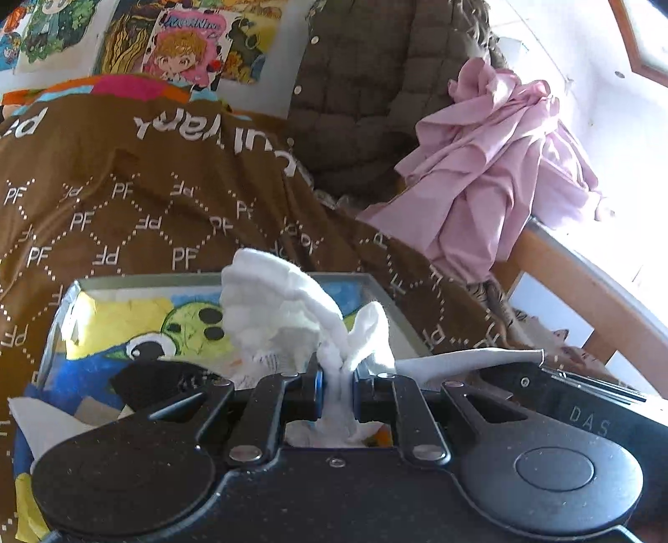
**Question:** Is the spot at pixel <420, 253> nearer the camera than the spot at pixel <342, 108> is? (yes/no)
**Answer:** Yes

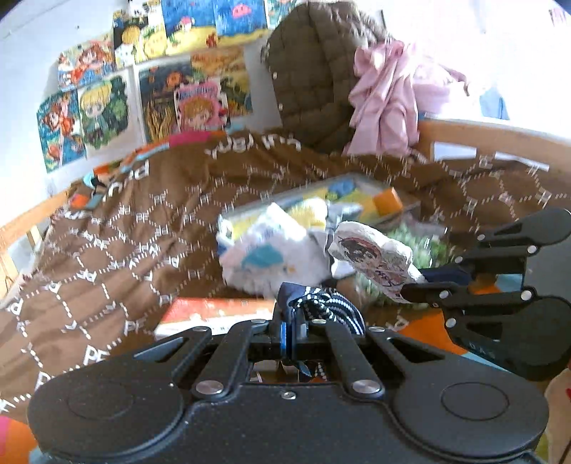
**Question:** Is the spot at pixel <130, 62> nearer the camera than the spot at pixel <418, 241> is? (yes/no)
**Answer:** No

